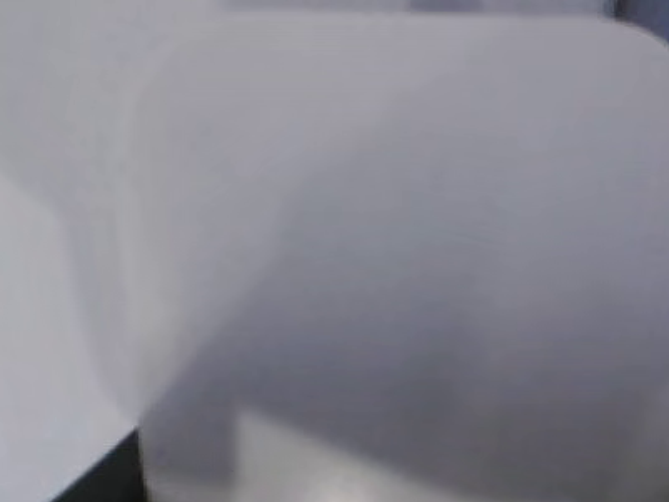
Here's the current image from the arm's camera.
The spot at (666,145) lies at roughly 83mm from the camera.
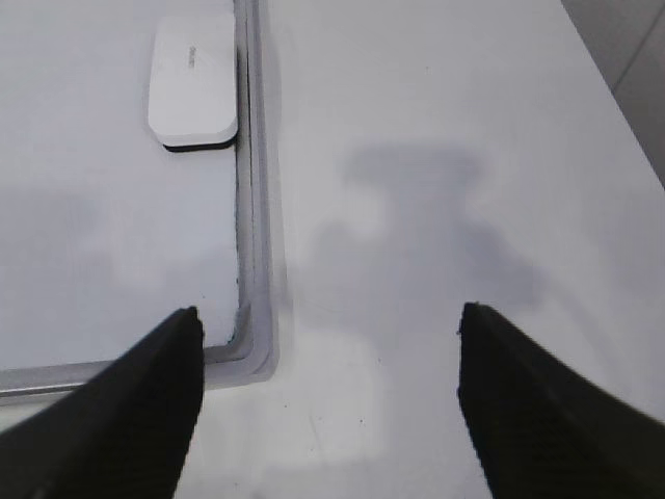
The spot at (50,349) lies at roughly 301mm from the camera.
